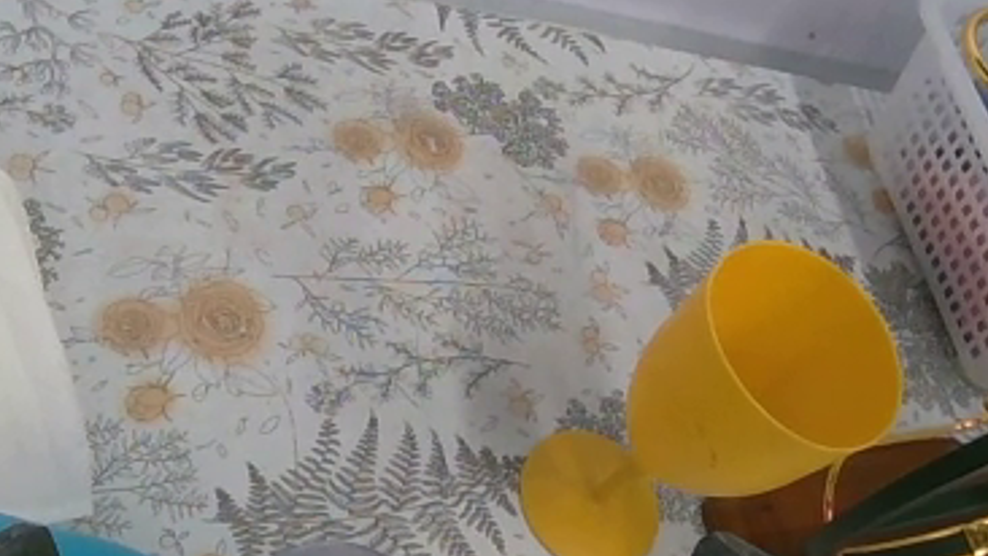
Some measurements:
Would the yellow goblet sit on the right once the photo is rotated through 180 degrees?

No

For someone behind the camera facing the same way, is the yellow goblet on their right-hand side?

Yes

